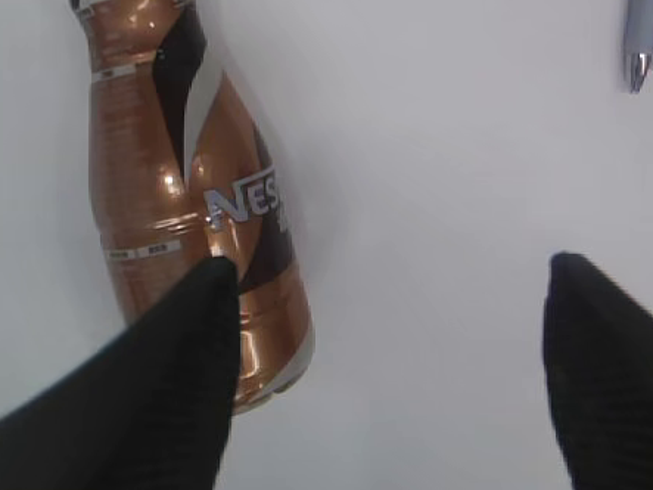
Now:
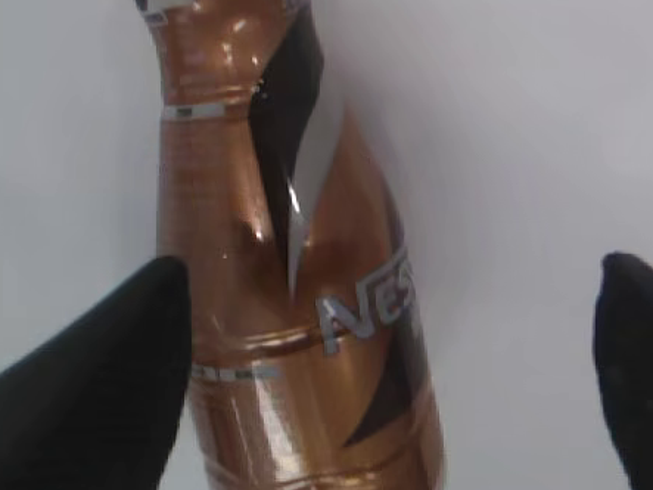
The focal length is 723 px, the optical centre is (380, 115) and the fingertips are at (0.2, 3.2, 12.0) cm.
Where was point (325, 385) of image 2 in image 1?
[213, 252]
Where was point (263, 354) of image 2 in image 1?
[168, 234]
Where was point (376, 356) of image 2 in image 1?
[250, 235]
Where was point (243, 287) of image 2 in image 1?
[152, 188]
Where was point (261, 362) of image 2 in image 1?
[167, 239]
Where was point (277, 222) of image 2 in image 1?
[175, 141]
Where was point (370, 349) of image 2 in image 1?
[245, 230]
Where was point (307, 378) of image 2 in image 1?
[200, 248]
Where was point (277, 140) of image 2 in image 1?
[172, 87]
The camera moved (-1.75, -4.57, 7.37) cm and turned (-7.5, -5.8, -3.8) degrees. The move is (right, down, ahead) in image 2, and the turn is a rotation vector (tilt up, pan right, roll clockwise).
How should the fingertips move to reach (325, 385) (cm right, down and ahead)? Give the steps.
Same point in image 1: (213, 252)
Lens distortion: small
With the camera's turn undone = (213, 252) rotated by (7.5, 5.8, 3.8) degrees = (285, 146)
Parallax in y = 146 - 385 = -239 px
Pixels from centre = 146 - 115 = 31 px
Depth = (focal length * move down - pixels from centre * move ahead) / parallax = (723 * (-4.57) - 31 * 7.37) / (-239) = (-3304.11 - 228.47) / (-239) = -3532.58 / (-239) = 14.8 cm
Right of the camera = (x - centre x) * depth / focal length = (325 - 380) * 14.8 / 723 = -1.1 cm
Down from the camera = (y - centre y) * depth / focal length = (385 - 115) * 14.8 / 723 = 5.5 cm
Offset = (right, down, depth) - fingertips = (-1.1, 5.5, 14.8) - (0.2, 3.2, 12.0) = (-1.3, 2.3, 2.8) cm
Would the fingertips close on that exact spot? no
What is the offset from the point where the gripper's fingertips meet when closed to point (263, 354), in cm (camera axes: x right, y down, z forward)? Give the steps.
Same point in image 1: (168, 234)
Lens distortion: small
With the camera's turn undone = (168, 234) rotated by (7.5, 5.8, 3.8) degrees = (243, 125)
Parallax in y = 125 - 354 = -229 px
Pixels from centre = 125 - 115 = 10 px
Depth = (focal length * move down - pixels from centre * move ahead) / parallax = (723 * (-4.57) - 10 * 7.37) / (-229) = (-3304.11 - 73.7) / (-229) = -3377.81 / (-229) = 14.8 cm
Right of the camera = (x - centre x) * depth / focal length = (263 - 380) * 14.8 / 723 = -2.4 cm
Down from the camera = (y - centre y) * depth / focal length = (354 - 115) * 14.8 / 723 = 4.9 cm
Offset = (right, down, depth) - fingertips = (-2.4, 4.9, 14.8) - (0.2, 3.2, 12.0) = (-2.6, 1.7, 2.8) cm
Would the fingertips close on that exact spot? no
